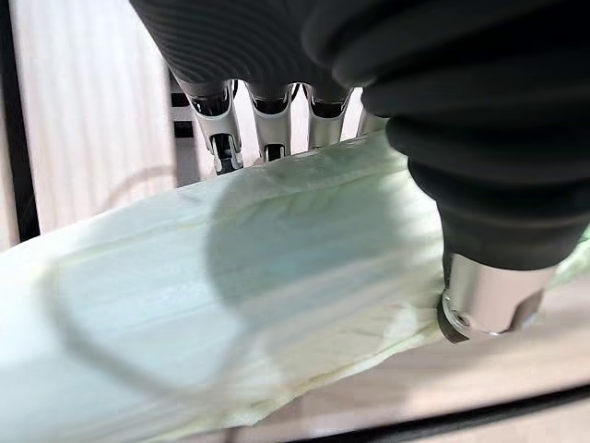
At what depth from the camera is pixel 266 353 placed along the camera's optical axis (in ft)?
0.320

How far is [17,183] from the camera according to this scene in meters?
0.130

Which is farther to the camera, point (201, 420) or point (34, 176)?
point (34, 176)

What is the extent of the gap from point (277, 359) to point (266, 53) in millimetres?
89

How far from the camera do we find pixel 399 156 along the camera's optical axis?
0.322 ft

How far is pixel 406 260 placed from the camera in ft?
0.283

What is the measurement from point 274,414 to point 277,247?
0.198 ft

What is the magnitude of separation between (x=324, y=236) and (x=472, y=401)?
0.235 feet

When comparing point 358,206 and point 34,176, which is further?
point 34,176

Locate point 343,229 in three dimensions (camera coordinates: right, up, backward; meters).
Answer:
(0.013, 0.003, -0.091)

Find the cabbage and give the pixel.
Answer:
(230, 304)

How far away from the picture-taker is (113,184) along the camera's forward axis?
136mm

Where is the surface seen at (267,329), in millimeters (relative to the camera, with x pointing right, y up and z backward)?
(-11, -30, -95)

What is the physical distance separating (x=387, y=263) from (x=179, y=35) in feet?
0.255

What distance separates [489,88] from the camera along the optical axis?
0.136 ft

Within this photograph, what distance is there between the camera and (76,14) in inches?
4.87

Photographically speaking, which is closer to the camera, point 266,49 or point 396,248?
point 266,49

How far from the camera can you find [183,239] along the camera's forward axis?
0.096 m
